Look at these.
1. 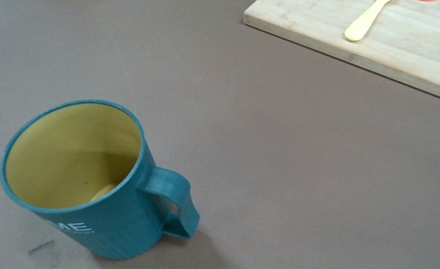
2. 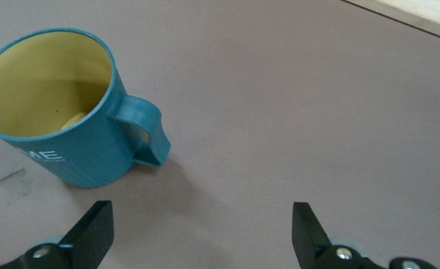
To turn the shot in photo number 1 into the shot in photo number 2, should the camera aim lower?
Yes.
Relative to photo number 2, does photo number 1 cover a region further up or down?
Up.
